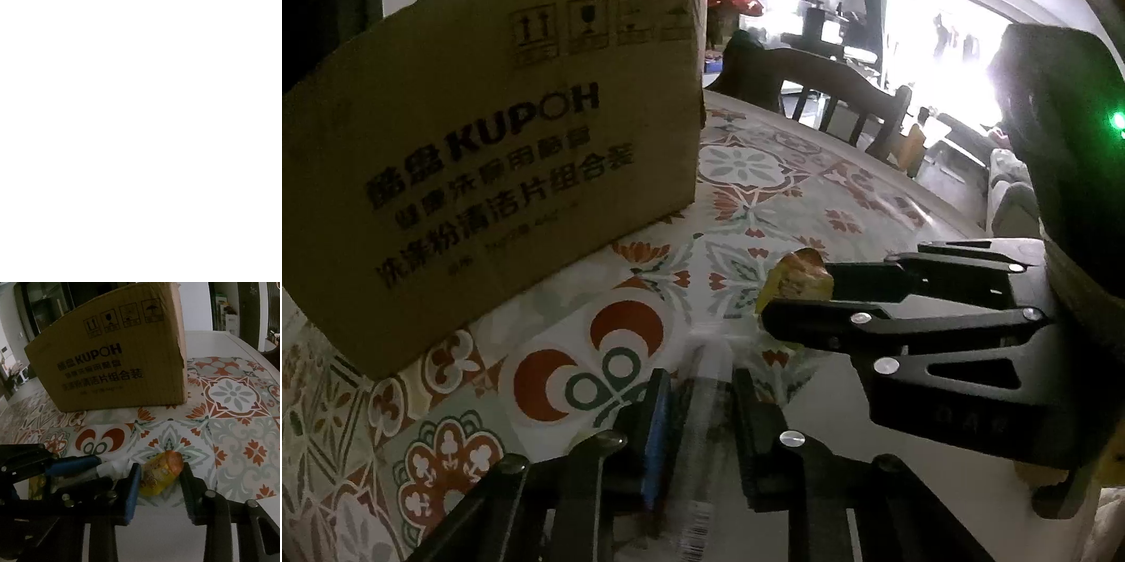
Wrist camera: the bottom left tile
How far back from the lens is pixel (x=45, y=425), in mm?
Somewhere near 253 mm.
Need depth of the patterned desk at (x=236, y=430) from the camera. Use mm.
The camera is 132 mm from the patterned desk at (x=236, y=430).
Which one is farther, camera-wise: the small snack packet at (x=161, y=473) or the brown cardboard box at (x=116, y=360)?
The brown cardboard box is further away.
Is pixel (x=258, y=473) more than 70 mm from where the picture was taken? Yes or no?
Yes
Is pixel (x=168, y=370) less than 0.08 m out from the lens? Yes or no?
No
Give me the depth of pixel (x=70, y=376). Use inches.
Approximately 7.1 in.
